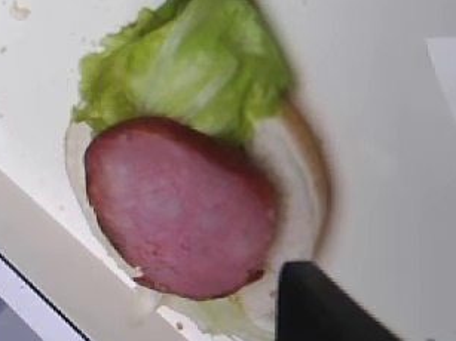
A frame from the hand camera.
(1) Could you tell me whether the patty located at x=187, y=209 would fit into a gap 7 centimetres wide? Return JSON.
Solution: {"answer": true}
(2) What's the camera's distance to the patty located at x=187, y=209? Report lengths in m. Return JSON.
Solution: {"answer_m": 0.205}
